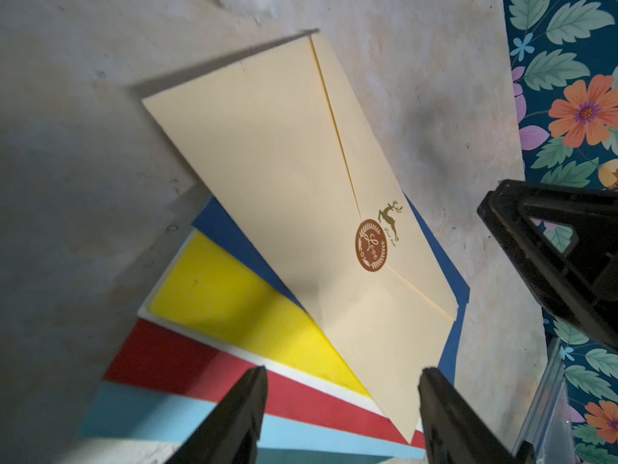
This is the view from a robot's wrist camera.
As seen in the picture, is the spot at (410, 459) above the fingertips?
No.
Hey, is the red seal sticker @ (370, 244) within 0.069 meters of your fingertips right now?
No.
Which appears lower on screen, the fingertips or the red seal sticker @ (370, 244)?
The fingertips.
